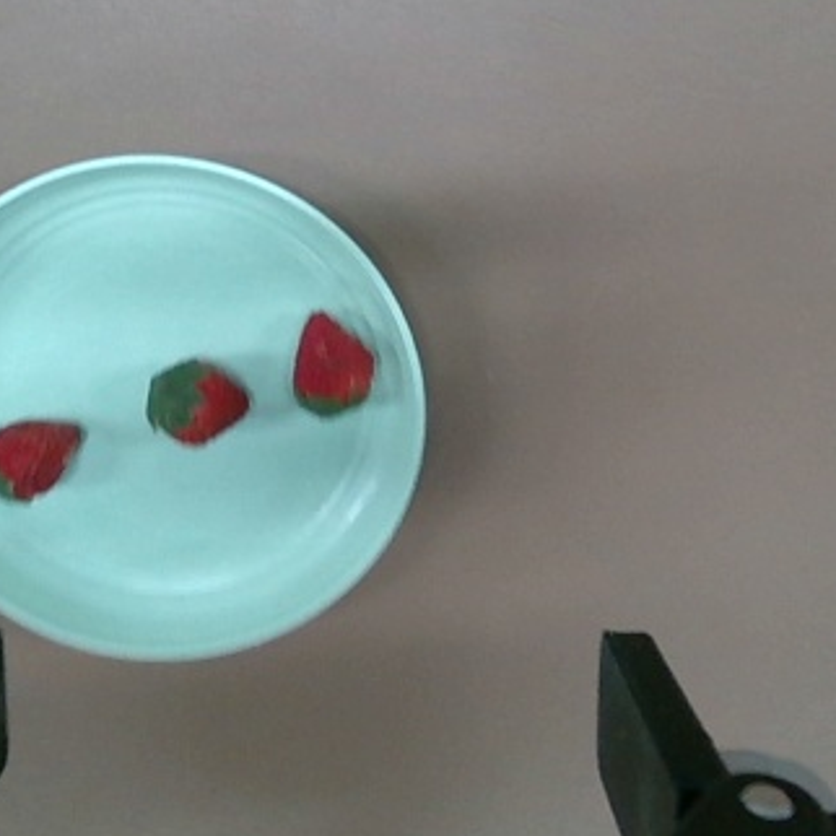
(1) Suppose the length of the small red strawberry near column 196, row 398 minus the length of the round pale mint-green plate near column 115, row 268 came out below zero. Must something have gone wrong?
Solution: no
(2) Would a computed width ratio of the round pale mint-green plate near column 115, row 268 over the small red strawberry near column 196, row 398 below one be a mistake?
Solution: yes
(3) To bring the small red strawberry near column 196, row 398 to the middle of the view, should the image content be dragged right or left?
Solution: right
